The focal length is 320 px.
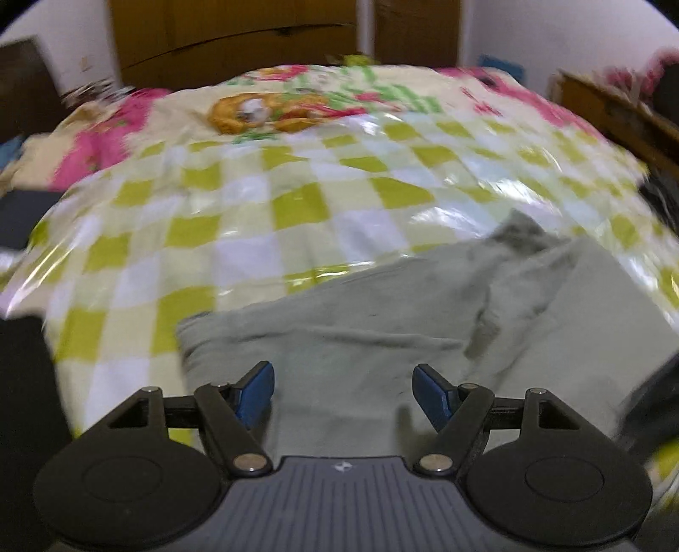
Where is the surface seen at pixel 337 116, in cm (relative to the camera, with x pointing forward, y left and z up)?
(52.6, 0.8, 33.0)

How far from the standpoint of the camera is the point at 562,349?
175mm

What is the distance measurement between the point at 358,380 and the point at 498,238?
170 millimetres

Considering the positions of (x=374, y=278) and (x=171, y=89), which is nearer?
(x=374, y=278)

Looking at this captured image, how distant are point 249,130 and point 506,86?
42.58 inches

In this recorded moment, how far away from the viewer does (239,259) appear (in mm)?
261

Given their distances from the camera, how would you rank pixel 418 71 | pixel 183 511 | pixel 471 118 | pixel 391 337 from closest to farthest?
pixel 183 511 < pixel 391 337 < pixel 471 118 < pixel 418 71

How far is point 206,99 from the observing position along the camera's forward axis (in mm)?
628

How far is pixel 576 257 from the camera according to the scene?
23.7cm

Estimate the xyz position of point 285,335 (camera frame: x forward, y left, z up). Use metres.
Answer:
(0.194, 0.035, -0.026)

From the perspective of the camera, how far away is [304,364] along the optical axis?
18.4cm

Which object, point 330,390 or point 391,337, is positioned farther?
point 391,337

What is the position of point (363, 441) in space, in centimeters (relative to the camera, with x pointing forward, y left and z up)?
(15.5, -1.2, -7.8)

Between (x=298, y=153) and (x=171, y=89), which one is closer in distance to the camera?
(x=298, y=153)

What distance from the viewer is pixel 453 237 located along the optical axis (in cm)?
26.9

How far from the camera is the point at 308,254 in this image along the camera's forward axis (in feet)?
0.861

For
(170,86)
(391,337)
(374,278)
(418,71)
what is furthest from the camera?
(170,86)

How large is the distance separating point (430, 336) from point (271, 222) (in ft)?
0.602

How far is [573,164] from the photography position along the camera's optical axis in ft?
1.404

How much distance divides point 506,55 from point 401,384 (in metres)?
2.812

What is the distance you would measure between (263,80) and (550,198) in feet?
2.771

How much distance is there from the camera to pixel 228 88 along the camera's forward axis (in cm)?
72.9

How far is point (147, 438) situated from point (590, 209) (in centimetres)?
51.0
